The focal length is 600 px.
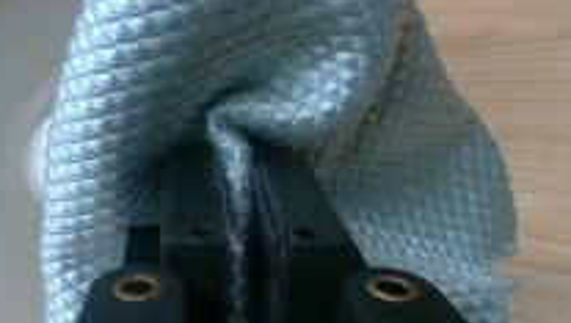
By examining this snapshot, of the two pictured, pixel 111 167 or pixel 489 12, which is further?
pixel 489 12

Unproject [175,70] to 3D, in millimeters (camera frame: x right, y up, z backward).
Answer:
(-17, 14, -91)

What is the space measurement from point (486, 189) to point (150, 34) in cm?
9.0

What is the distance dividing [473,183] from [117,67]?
87 mm

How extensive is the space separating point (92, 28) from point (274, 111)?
3.2 cm

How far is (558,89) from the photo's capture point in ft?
0.84

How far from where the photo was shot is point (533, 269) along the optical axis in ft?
0.67

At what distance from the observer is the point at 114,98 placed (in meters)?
0.09

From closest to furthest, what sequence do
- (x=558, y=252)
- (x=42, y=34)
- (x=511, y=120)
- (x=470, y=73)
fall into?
(x=42, y=34), (x=558, y=252), (x=511, y=120), (x=470, y=73)

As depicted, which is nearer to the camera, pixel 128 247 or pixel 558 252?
pixel 128 247

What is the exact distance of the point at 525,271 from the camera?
20.3 centimetres

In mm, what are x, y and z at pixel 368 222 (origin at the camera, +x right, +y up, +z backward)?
(17, -13, -132)

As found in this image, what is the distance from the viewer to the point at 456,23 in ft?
1.01

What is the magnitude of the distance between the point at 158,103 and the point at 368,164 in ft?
0.16

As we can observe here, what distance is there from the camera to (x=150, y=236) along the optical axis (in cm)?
9.1

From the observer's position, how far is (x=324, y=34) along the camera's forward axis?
3.95 inches

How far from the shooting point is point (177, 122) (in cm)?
9.7

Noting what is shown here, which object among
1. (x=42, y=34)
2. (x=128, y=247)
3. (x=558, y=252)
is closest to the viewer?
(x=128, y=247)

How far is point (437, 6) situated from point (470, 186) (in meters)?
0.20

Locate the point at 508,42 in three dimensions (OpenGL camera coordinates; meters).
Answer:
(0.095, 0.052, -0.284)

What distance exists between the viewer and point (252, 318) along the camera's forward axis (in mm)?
88

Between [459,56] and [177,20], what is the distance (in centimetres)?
22.3
